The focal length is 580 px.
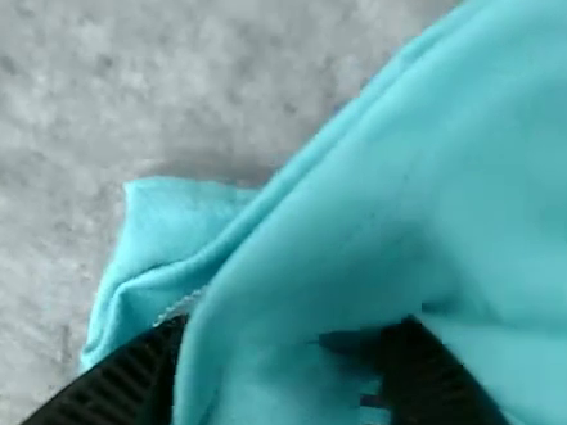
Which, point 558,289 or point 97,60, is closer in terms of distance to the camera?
point 97,60

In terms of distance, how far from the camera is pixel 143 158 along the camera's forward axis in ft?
0.34

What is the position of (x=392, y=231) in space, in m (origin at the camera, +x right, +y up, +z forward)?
(0.020, -0.004, 0.112)

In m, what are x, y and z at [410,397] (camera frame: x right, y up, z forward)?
(0.021, -0.031, 0.101)

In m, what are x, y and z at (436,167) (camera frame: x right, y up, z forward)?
(0.027, 0.008, 0.108)

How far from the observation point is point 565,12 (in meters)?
0.10

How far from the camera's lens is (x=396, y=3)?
98 mm

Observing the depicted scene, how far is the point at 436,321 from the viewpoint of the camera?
123 millimetres

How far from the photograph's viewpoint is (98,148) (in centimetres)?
10.1

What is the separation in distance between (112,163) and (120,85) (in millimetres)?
14

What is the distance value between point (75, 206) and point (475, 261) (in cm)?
7.7

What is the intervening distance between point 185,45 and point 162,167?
22 millimetres

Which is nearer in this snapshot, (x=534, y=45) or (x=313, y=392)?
(x=534, y=45)

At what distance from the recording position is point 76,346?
0.12m

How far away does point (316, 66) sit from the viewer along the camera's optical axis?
0.330 feet

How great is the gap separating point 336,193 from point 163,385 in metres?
0.05

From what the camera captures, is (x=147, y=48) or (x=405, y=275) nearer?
(x=147, y=48)

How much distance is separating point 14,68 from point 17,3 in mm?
10

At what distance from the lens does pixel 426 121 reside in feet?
0.34

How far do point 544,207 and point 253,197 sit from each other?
0.05 meters

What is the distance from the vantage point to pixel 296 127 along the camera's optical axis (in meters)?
0.10
